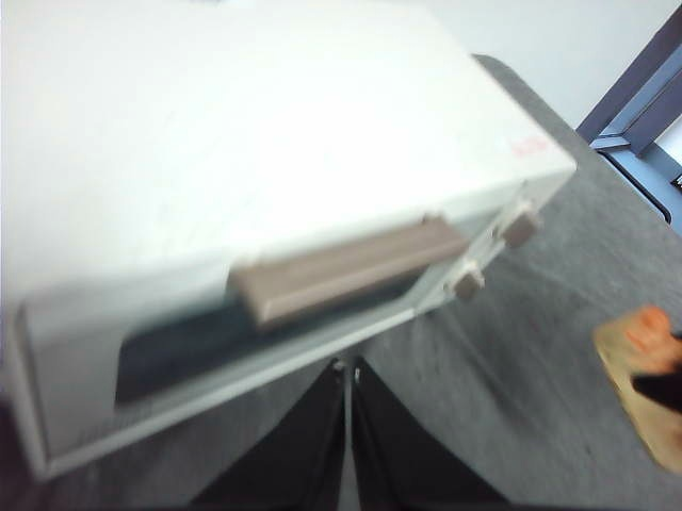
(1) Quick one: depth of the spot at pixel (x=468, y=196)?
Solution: 292 millimeters
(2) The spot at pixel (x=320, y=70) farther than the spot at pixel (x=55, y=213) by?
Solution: 130 millimeters
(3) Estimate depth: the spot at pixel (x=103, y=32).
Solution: 247 millimeters
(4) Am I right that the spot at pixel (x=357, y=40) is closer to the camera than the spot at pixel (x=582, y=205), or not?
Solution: yes
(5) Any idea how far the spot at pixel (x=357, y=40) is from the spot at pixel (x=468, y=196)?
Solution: 147 millimeters
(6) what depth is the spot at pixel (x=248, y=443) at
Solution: 354 millimeters
